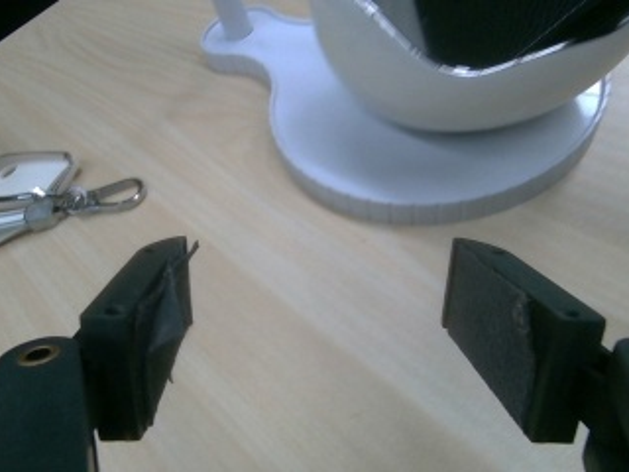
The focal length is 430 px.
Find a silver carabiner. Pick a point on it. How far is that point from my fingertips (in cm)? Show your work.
Where the fingertips would meet: pixel (312, 260), depth ≈ 11.2 cm
Silver carabiner: pixel (81, 201), depth ≈ 26.2 cm
Ahead = object depth − fingertip depth = 26.2 − 11.2 = 15.0 cm
Right of the fingertips ≈ -13.0 cm
Down from the fingertips ≈ -2.8 cm
Total distance = √(ahead² + right² + down²) = √(15.0² + (-13.0)² + (-2.8)²) = 20.0 cm
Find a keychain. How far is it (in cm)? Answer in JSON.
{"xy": [22, 189], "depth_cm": 27.1}
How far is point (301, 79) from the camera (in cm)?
26.0
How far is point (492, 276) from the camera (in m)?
0.082
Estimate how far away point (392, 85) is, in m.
0.171
